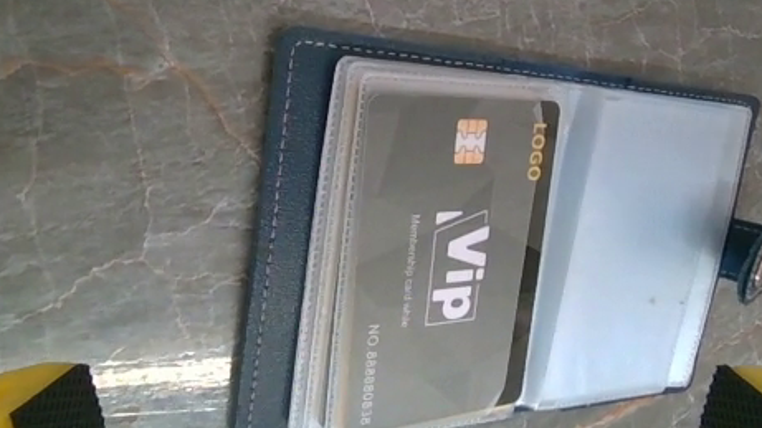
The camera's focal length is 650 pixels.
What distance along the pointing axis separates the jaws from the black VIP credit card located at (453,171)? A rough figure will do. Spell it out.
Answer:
Seven centimetres
